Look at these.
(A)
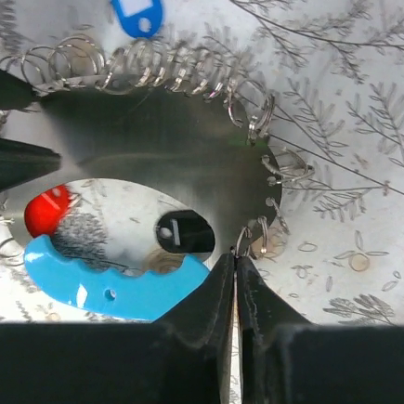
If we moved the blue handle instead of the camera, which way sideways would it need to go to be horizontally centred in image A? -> right
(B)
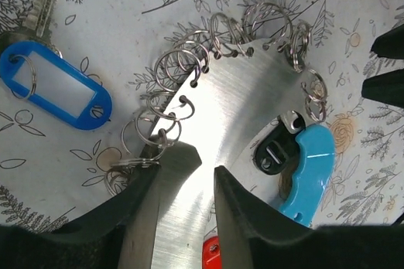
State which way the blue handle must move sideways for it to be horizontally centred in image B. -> left
